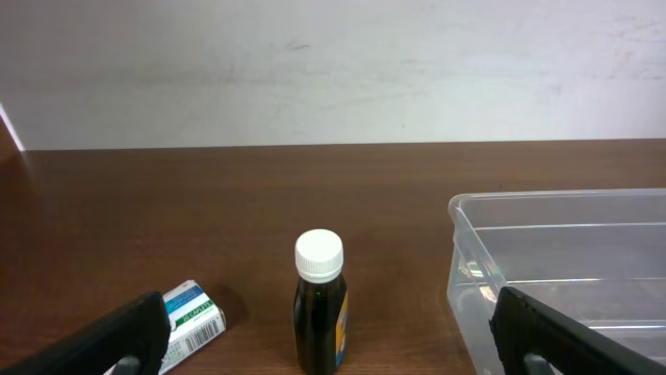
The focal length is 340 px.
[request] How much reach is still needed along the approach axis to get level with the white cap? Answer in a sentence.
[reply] Only counting the approach direction, the white cap is forward of the fingertip plane by 10.7 centimeters.
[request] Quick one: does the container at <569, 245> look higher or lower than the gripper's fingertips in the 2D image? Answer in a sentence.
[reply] In the 2D image, the container at <569, 245> appears higher than the gripper's fingertips.
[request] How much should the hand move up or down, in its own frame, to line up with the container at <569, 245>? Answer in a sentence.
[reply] In the gripper's frame, the vertical correction needed to align with the container at <569, 245> is 11.1 centimeters down.
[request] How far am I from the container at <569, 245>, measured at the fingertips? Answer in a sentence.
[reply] The gap between the jaw tips and the container at <569, 245> is about 30.7 centimeters.
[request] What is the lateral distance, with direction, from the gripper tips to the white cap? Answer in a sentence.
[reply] The sideways correction needed to align the end effector with the white cap is 1.0 centimeters left.
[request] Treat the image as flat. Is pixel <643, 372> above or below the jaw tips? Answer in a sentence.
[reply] Pixel <643, 372> appears below the jaw tips in the image.
